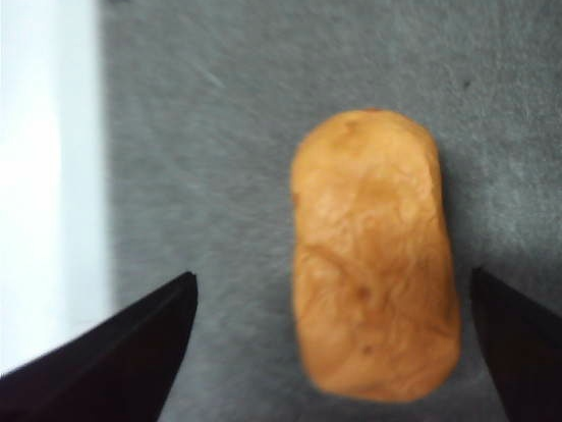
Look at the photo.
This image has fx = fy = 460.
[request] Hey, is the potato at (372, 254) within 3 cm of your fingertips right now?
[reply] yes
